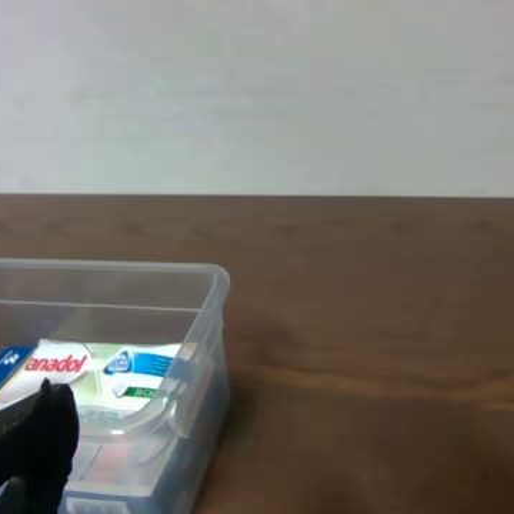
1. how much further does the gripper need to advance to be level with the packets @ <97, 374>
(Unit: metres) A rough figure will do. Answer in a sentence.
In the gripper's forward direction, the gap from the tips to the packets @ <97, 374> measures 0.14 m.
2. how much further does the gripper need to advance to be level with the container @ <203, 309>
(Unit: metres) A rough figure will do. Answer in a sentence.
In the gripper's forward direction, the gap from the tips to the container @ <203, 309> measures 0.15 m.
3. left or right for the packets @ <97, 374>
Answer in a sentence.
To center on the packets @ <97, 374>, the arm must translate left.
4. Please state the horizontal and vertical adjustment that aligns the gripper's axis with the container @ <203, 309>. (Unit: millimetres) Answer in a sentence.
Aligning the claw with the container @ <203, 309> in the tool frame takes 58 mm left and 65 mm down.
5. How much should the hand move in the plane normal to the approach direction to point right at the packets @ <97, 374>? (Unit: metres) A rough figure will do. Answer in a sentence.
The sideways and vertical offset from the gripper's axis to the packets @ <97, 374> is 0.12 m left and 0.11 m down.
